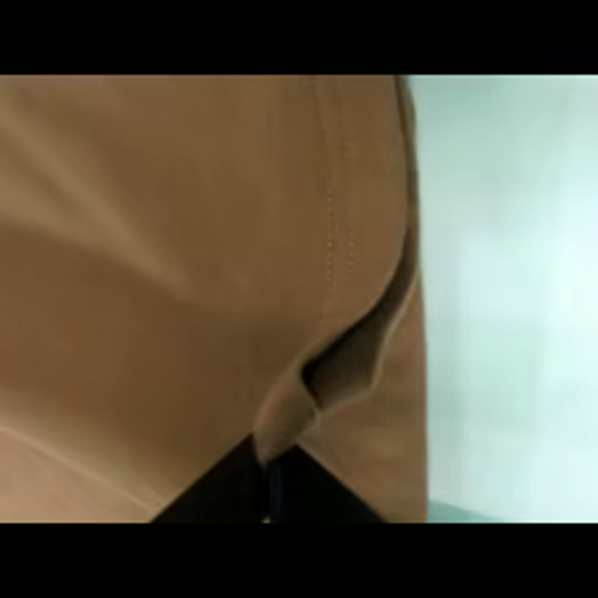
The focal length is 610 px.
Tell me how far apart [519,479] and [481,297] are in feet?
0.240

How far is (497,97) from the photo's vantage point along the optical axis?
161 millimetres

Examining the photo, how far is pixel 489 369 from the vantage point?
201 millimetres

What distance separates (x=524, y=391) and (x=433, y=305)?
0.041 metres

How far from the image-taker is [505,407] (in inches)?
8.09

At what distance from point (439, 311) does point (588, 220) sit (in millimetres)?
51

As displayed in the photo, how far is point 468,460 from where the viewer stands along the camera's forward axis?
0.225 meters

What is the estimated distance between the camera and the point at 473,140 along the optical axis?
0.171 metres

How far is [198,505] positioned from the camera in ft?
0.448

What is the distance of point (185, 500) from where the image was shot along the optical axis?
143mm

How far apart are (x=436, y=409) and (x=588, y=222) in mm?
83

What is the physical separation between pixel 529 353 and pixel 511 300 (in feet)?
0.063

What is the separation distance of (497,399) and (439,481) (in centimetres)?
4.8

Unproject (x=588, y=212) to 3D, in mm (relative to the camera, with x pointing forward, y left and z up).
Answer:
(162, -87, 32)

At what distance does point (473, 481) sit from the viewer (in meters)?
0.229

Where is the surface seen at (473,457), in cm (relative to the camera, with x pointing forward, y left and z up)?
(22.3, -7.8, -4.6)

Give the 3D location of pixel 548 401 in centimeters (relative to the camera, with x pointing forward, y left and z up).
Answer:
(19.7, -9.3, -2.2)

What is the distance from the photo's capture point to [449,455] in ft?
0.746
